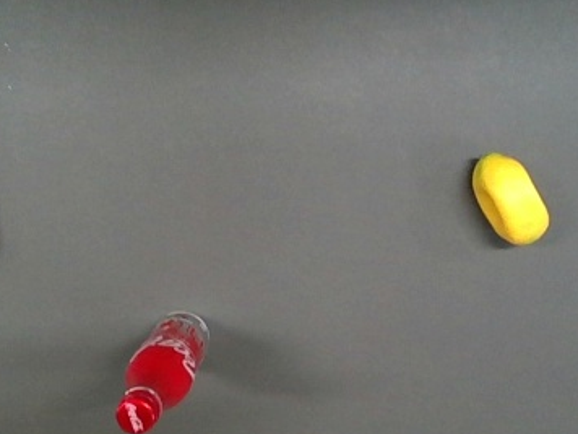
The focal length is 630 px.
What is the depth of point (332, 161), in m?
0.571
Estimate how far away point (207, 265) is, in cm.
59.1
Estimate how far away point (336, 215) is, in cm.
58.1
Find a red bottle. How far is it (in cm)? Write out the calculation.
Position in the image: (161, 373)
Edge pixels: (134, 353), (186, 392)
Apparent size = sqrt((186 - 134)^2 + (392 - 353)^2) = 65 px
Actual size: about 5.1 cm
Distance = focal length * actual size / apparent size = 630 * 5.1 / 65 = 49.4 cm
